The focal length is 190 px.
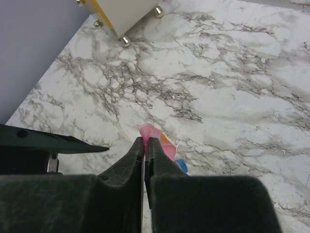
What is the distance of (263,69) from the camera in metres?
0.39

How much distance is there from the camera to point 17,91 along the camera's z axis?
25.18 inches

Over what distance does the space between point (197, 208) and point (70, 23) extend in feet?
2.60

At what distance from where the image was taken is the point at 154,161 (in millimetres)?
95

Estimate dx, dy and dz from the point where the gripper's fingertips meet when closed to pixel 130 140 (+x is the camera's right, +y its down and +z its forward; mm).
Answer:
(-51, 36, 289)

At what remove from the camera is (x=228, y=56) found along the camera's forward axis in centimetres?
43.1

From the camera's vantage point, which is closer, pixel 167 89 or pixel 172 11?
pixel 167 89

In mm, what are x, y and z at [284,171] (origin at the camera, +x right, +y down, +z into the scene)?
(218, 91, 319)

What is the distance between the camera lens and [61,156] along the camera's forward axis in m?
0.49

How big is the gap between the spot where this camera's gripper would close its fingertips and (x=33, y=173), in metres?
0.15

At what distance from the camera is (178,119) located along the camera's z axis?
0.42m

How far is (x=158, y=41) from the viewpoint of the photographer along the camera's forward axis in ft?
1.70

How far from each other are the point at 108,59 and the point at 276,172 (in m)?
0.49

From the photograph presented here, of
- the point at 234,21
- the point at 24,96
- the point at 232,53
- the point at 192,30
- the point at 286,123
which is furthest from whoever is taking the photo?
the point at 24,96

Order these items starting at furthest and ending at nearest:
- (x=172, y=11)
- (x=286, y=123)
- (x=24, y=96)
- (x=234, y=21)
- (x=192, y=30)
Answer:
(x=24, y=96), (x=172, y=11), (x=192, y=30), (x=234, y=21), (x=286, y=123)

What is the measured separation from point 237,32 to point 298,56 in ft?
0.46

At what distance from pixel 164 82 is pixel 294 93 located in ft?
0.88

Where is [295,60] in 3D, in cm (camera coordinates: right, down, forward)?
(28.0, -11.4, 37.9)

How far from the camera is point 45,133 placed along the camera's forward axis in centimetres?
20.7

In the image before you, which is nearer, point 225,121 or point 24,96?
point 225,121

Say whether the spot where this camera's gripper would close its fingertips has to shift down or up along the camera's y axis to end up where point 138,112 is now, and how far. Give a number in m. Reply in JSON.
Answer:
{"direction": "up", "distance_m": 0.029}

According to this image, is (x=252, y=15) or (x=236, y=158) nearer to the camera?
(x=236, y=158)

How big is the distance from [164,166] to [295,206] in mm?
324

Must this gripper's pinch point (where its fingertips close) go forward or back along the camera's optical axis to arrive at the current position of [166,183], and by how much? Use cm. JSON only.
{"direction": "back", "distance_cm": 11.5}

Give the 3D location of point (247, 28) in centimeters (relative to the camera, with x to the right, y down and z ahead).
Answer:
(21.5, -20.7, 44.1)

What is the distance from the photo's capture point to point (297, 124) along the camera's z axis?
338mm

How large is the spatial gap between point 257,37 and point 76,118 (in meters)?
0.49
